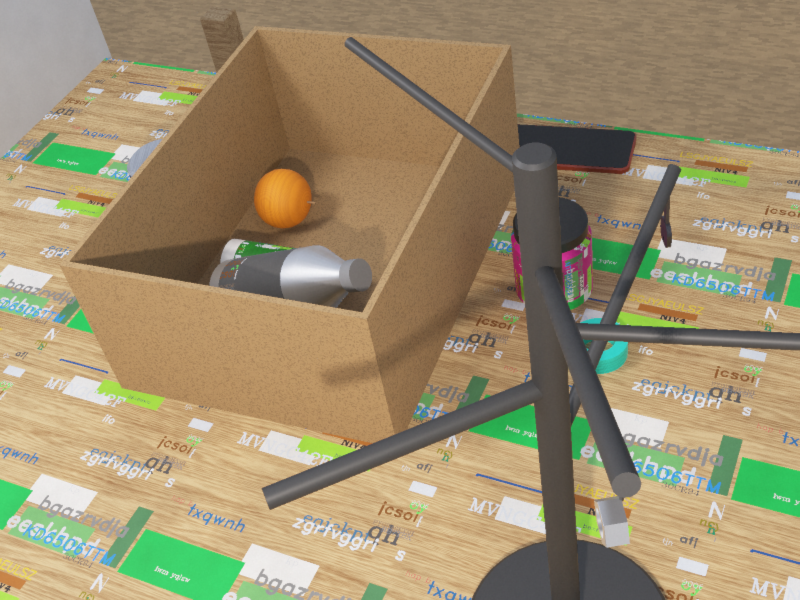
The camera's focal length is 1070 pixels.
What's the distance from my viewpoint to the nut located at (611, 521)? about 14.6 inches
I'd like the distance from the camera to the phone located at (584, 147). about 48.1 inches
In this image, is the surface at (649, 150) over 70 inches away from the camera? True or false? false
